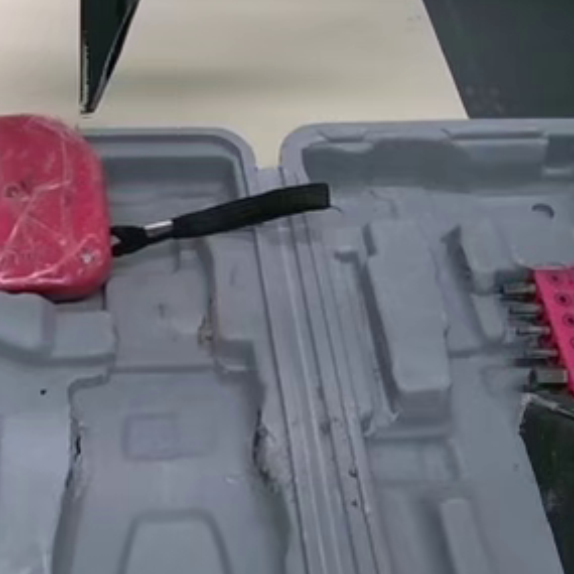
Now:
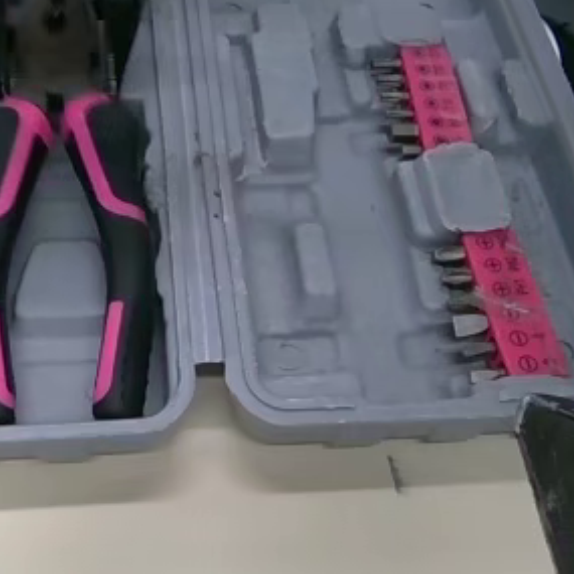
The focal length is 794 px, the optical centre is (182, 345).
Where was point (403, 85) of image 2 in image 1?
[541, 317]
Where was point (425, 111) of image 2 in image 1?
out of view
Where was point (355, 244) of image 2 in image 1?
[507, 520]
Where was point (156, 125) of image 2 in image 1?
[271, 379]
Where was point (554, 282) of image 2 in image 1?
out of view
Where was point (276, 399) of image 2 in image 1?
out of view
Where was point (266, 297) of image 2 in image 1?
out of view
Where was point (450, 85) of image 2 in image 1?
out of view
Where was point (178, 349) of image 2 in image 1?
out of view
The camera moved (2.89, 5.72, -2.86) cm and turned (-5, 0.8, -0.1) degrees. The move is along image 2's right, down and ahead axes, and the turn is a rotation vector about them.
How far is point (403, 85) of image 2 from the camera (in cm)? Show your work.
Match in image 1: (541, 317)
Lens distortion: small
With the camera's turn undone = (541, 317) rotated by (5, -0.8, 0.1) degrees = (530, 248)
Parallax in y = 248 - 85 = 163 px
Pixels from centre = 248 - 345 = -97 px
Depth = (focal length * move down - pixels from centre * move ahead) / parallax = (794 * 5.72 - (-97) * (-2.86)) / 163 = (4541.68 - 277.42) / 163 = 4264.26 / 163 = 26.2 cm
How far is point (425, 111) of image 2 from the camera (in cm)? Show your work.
Match in image 1: out of view, so can't triangulate
Depth ≈ 24.7 cm
